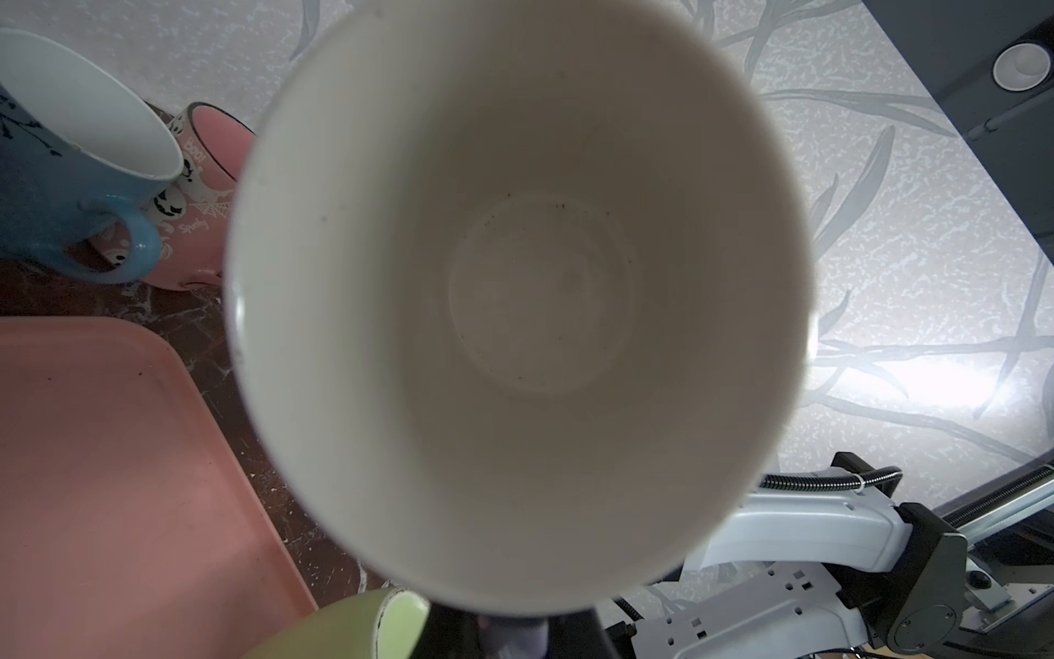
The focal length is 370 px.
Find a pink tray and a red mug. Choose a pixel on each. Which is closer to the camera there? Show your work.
Pink tray: pixel (148, 564), depth ~ 20.5 cm
Red mug: pixel (188, 211), depth ~ 26.3 cm
Comparison: 20.5 < 26.3
Closer to the camera: pink tray
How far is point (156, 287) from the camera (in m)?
0.298
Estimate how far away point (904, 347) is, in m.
0.614
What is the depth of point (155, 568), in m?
0.206
